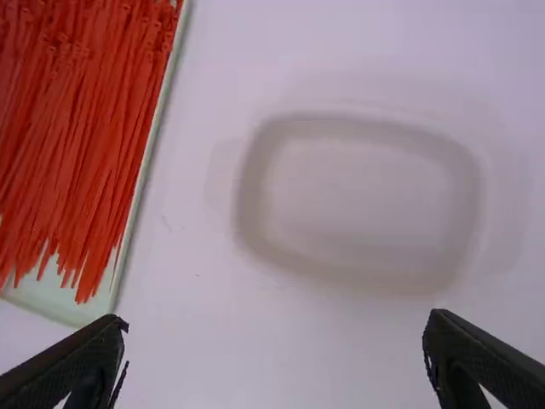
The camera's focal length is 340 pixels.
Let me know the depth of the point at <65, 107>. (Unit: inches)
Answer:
13.9 inches
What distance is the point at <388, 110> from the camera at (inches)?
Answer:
11.4 inches
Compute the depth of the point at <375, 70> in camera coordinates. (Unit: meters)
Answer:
0.295 meters
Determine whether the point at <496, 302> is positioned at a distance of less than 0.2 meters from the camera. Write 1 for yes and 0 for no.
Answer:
0
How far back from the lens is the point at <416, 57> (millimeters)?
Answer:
288 millimeters
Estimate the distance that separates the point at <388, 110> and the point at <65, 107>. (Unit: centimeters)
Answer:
33.0 centimeters
